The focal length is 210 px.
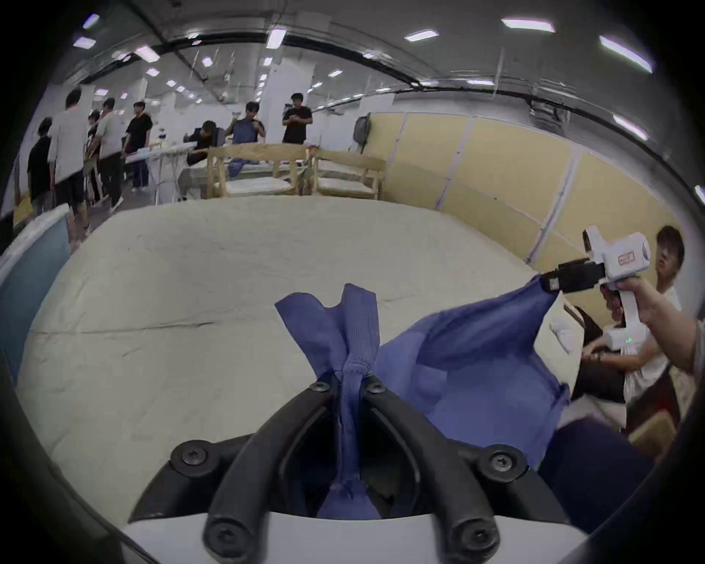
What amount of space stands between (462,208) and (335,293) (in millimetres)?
1656

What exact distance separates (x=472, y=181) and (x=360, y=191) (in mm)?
962

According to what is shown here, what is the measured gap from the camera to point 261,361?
0.838ft

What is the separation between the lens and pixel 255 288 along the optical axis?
0.364m

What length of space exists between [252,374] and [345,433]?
20.4cm

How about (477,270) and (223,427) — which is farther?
(477,270)

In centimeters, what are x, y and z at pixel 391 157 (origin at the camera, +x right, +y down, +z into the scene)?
(48.6, -156.8, 228.0)

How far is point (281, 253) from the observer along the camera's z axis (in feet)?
1.558

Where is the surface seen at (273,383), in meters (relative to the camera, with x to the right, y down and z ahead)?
(-0.101, 0.128, 0.236)

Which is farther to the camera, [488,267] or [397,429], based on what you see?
[488,267]

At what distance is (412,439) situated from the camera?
64mm

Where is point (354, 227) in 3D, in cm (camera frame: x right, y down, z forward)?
(0.6, -19.1, 70.0)

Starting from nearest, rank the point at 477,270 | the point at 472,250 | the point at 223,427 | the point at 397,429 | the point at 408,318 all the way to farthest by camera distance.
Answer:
the point at 397,429 < the point at 223,427 < the point at 408,318 < the point at 477,270 < the point at 472,250

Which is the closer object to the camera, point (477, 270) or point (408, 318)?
point (408, 318)

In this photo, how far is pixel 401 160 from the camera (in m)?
2.137

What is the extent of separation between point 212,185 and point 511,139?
2.131m

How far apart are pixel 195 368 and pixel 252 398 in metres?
0.093

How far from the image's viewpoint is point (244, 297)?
338 mm

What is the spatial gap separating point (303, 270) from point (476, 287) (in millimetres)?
496

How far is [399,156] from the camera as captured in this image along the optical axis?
2.166 metres

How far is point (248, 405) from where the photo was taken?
0.202 meters

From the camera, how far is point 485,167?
1.300 meters

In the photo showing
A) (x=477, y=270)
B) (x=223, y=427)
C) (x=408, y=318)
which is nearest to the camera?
(x=223, y=427)
